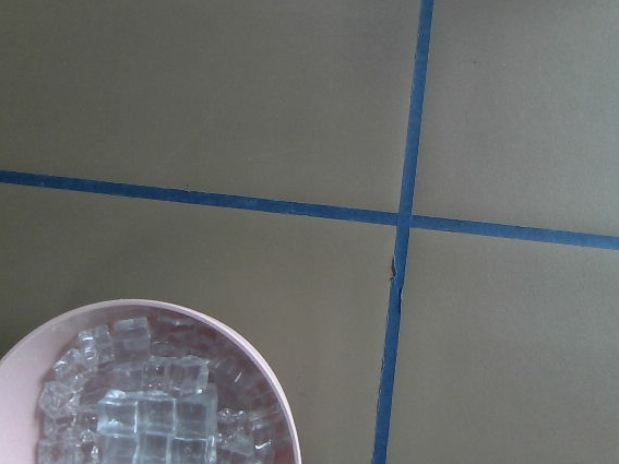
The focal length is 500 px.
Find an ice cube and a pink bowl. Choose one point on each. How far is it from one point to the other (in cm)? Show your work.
Ice cube: at (94, 341), depth ≈ 33.8 cm
Pink bowl: at (24, 366), depth ≈ 31.4 cm
Gap in the image plane ≈ 3.3 cm
Depth gap = 33.8 − 31.4 = 2.4 cm
Total distance = √(gap in the image plane² + depth gap²) = √(3.3² + 2.4²) = 4.1 cm
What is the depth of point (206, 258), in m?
0.397
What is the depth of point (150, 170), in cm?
40.5
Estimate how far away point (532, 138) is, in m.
0.400
